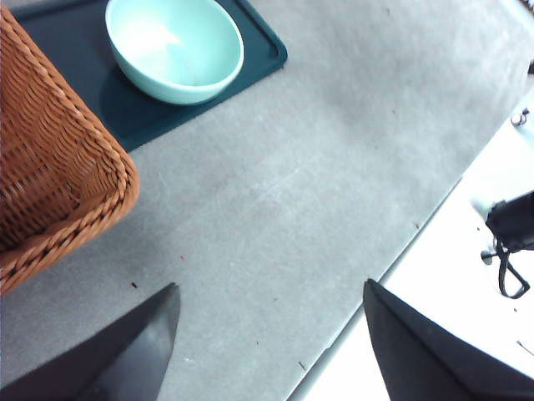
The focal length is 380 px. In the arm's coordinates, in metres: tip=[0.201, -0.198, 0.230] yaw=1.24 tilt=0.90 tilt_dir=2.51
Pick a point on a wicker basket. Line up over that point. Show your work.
Wicker basket: pixel (69, 180)
Spot straight below the gripper: (179, 357)
Gap right in the picture ≈ -0.102 m
Gap up in the picture ≈ 0.121 m
Picture right, in the arm's axes = (cos(yaw), sin(yaw)) = (cos(1.24), sin(1.24)) = (0.325, 0.946)
Picture up, in the arm's axes = (-sin(yaw), cos(yaw)) = (-0.946, 0.325)
Move = gap right * picture right + gap up * picture up = -0.102 * (0.325, 0.946) + 0.121 * (-0.946, 0.325) = (-0.148, -0.057) m
Goal = tip + move = (0.201, -0.198) + (-0.148, -0.057) = (0.053, -0.255) m
Distance to move = sqrt((-0.148)^2 + (-0.057)^2) = 0.159 m
Lined up before the move (within 0.02 m)? 0.159 >= 0.02, so no
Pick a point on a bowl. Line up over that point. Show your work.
Bowl: pixel (178, 49)
Spot straight below the gripper: (179, 357)
Gap right in the picture ≈ -0.038 m
Gap up in the picture ≈ 0.290 m
Picture right, in the arm's axes = (cos(yaw), sin(yaw)) = (cos(1.24), sin(1.24)) = (0.325, 0.946)
Picture up, in the arm's axes = (-sin(yaw), cos(yaw)) = (-0.946, 0.325)
Move = gap right * picture right + gap up * picture up = -0.038 * (0.325, 0.946) + 0.290 * (-0.946, 0.325) = (-0.287, 0.058) m
Goal = tip + move = (0.201, -0.198) + (-0.287, 0.058) = (-0.086, -0.140) m
Distance to move = sqrt((-0.287)^2 + 0.058^2) = 0.293 m
Lined up before the move (within 0.02 m)? 0.293 >= 0.02, so no
